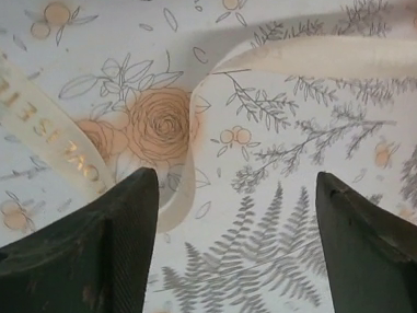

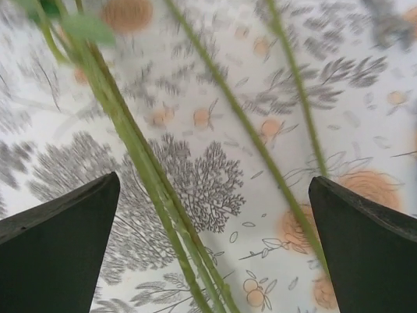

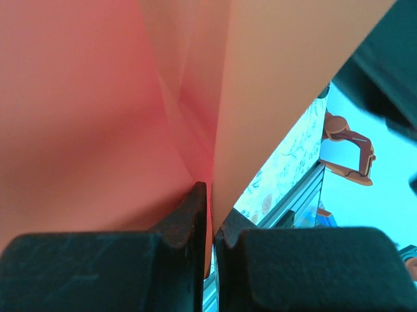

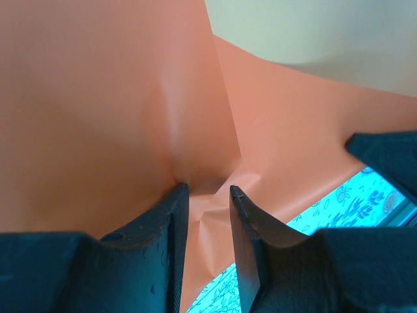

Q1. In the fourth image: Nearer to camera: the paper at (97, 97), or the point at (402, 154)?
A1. The closer one is the paper at (97, 97).

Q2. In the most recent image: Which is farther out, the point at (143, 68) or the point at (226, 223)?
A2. It would be the point at (226, 223).

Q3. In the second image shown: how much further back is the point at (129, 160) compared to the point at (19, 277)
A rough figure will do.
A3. It's 131 mm farther away.

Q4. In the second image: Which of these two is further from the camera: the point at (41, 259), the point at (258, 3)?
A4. The point at (258, 3) lies farther out.

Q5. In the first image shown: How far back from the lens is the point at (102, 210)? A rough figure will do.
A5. 106 mm or so.

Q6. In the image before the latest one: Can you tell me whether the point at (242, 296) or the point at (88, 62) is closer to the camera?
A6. Should be the point at (242, 296).

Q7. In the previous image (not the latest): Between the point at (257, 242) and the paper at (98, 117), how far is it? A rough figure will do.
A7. Around 130 mm, point to point.

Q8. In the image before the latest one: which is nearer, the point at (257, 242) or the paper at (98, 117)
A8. The point at (257, 242) is closer.

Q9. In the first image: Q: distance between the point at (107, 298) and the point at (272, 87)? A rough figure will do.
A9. Approximately 180 mm.

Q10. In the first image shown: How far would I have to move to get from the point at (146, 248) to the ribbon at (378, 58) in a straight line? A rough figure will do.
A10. approx 175 mm

